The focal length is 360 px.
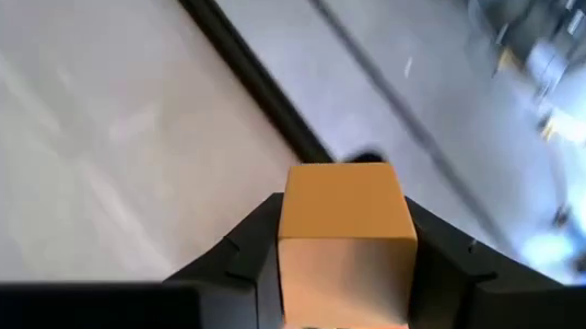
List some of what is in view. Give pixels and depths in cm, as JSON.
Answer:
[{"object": "orange-tan cube block", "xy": [342, 234], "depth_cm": 8.1}]

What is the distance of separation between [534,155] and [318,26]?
1757 mm

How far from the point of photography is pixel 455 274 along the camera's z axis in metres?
0.065

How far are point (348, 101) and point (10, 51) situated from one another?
4.758 ft

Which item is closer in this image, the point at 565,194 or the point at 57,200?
the point at 57,200

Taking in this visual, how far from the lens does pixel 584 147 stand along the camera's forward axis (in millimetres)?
2776

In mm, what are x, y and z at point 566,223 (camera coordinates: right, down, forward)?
(1791, 386, 2267)

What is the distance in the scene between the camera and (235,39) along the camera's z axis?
33.8 cm

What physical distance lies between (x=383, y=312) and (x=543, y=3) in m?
3.589

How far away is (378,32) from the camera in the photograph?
75.67 inches

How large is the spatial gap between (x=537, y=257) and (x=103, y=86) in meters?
2.359

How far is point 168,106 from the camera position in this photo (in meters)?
0.299

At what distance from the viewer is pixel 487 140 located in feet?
6.960

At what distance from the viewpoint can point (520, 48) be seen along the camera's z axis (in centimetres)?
257.2

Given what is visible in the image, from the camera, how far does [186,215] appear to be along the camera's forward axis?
279 millimetres

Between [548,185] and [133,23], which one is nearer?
[133,23]

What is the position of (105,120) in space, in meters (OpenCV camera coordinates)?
(-0.143, -0.034, 0.271)

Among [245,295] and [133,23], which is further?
[133,23]
